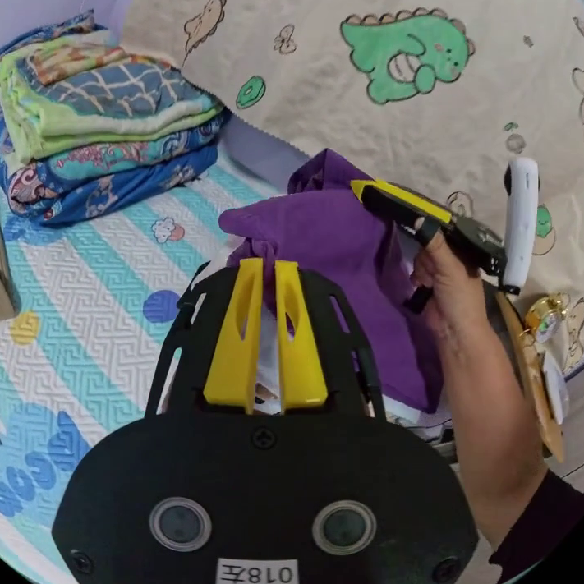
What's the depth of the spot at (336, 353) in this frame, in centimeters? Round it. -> 8
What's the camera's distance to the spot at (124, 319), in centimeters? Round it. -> 31
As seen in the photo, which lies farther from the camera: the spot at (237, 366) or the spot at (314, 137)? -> spot at (314, 137)
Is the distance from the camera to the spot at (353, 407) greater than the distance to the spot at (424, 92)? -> No
